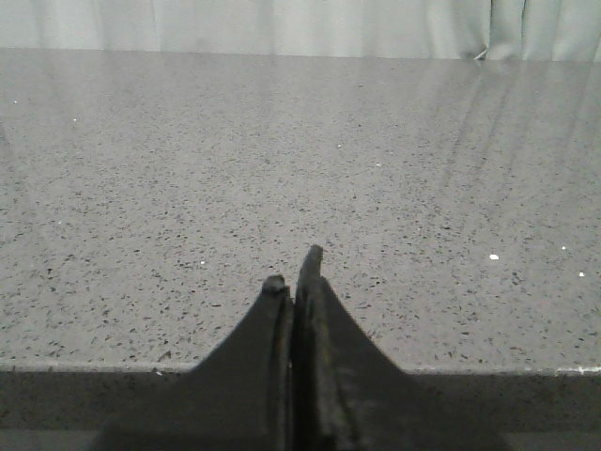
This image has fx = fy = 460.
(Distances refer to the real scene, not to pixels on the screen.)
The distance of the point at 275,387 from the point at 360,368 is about 14 mm.
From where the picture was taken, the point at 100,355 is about 190 mm away.
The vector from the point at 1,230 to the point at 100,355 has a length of 132 mm.
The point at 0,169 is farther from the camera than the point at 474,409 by 154 mm.
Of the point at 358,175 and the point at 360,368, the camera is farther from the point at 358,175.
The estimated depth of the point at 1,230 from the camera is 272 mm.
